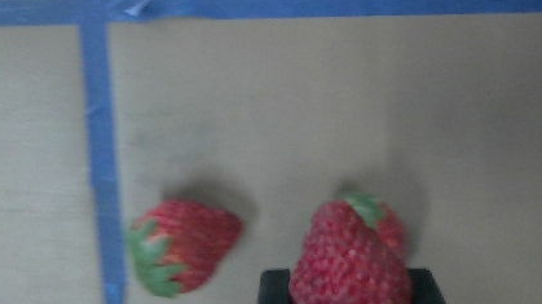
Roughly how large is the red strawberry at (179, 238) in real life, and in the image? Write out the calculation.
Physical size: about 3.1 cm
Edge pixels: (145, 286), (204, 205)
Size in pixels = sqrt((204 - 145)^2 + (286 - 205)^2) = 100 px
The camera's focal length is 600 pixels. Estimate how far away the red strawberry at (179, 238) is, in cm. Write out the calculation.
Distance from the camera = focal length * physical size / size in pixels = 600 * 3.1 / 100 = 18.6 cm
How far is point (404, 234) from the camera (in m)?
0.215
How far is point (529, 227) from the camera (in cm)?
21.9
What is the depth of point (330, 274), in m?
0.141
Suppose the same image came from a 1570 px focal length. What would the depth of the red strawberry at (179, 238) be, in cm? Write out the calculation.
Distance from the camera = focal length * physical size / size in pixels = 1570 * 3.1 / 100 = 48.7 cm
